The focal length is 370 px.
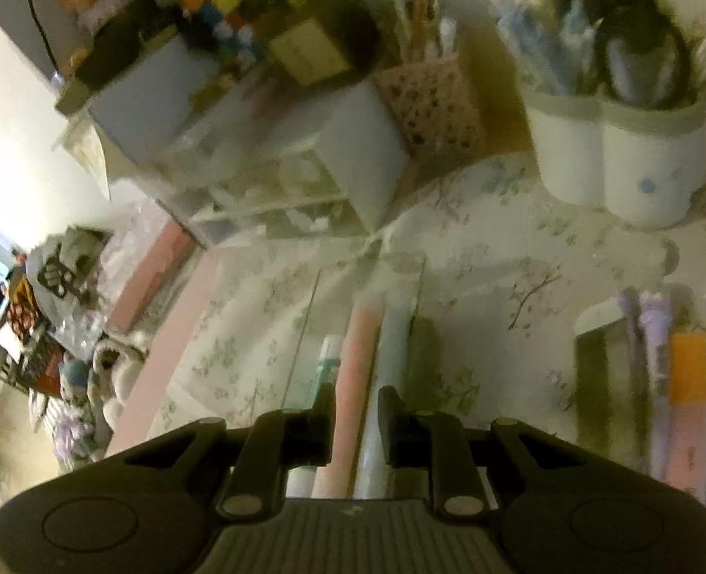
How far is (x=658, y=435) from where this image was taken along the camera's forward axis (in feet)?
0.39

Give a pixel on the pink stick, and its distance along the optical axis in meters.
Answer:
(358,360), 0.193 meters

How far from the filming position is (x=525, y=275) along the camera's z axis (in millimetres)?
219

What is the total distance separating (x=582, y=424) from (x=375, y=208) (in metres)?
0.21

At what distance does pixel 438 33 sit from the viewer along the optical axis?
225 mm

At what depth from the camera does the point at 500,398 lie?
7.26 inches

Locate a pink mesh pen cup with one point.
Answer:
[430,103]

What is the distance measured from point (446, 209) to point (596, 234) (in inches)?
4.45

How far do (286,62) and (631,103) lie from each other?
25.3cm

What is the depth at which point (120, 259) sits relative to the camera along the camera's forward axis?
1.850 ft

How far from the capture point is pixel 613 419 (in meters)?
0.14

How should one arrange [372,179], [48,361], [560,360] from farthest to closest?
[48,361], [372,179], [560,360]

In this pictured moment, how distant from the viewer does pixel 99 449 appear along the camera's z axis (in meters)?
0.59

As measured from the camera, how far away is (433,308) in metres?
0.24

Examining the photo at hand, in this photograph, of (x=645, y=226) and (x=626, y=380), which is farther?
(x=645, y=226)

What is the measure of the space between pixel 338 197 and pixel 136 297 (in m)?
0.44

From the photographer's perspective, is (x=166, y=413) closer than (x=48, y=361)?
Yes

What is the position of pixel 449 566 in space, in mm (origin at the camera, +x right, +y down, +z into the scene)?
(14, 39, 40)

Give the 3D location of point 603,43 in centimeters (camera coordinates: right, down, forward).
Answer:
(12.5, -12.4, 12.7)
